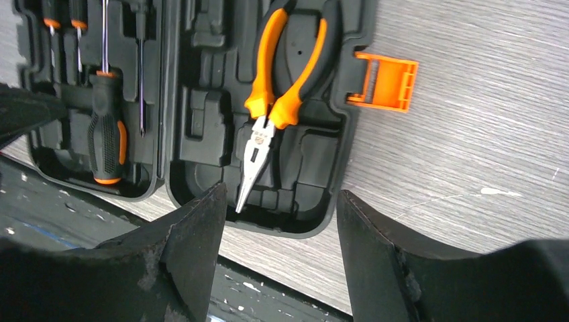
Is the gripper's horizontal pixel coordinate larger or smaller than the orange latch's, when x is measured from the left edge of the camera image?
smaller

Sweeping right in the camera image, does the gripper travel away from or toward the orange latch?
toward

Should a person facing the camera turn right to look at the tool case at (186, 155)?
yes

